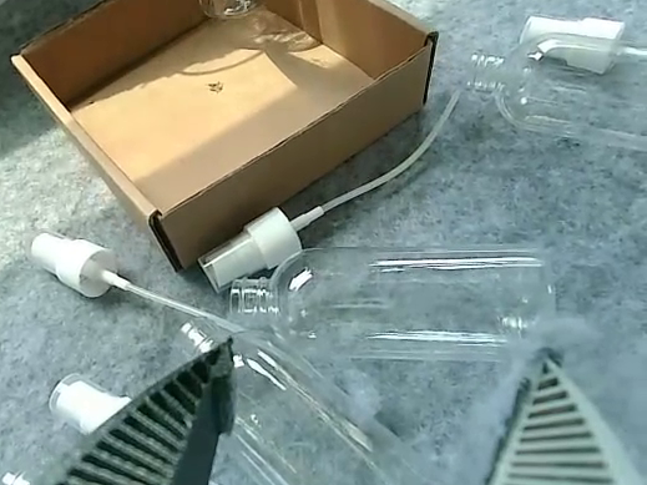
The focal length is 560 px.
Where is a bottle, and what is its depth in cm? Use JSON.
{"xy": [357, 302], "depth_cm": 23.4}
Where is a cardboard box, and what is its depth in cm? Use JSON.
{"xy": [207, 120], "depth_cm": 30.4}
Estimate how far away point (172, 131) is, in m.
0.304
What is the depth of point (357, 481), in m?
0.198
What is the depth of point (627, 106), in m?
0.262
